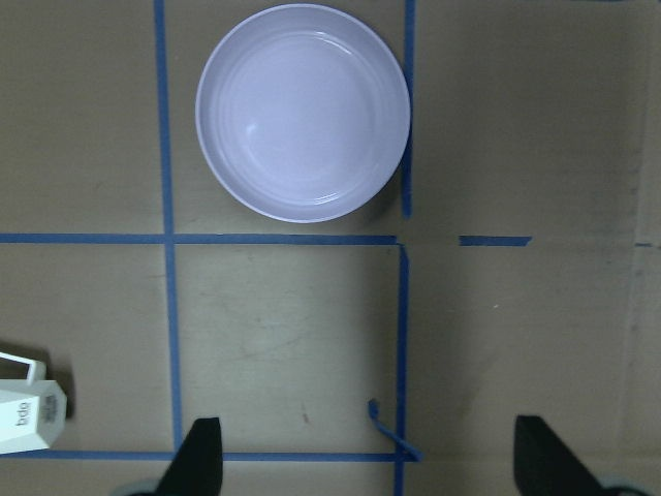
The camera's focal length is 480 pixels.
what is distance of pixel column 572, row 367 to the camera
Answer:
Approx. 20.1 in.
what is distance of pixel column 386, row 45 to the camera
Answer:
Approx. 18.3 in.
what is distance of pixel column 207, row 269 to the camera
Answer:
Approx. 19.5 in.
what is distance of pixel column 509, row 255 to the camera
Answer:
Approx. 19.5 in.
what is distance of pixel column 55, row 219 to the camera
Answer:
Approx. 19.1 in.
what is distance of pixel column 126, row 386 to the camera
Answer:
Approx. 20.1 in.
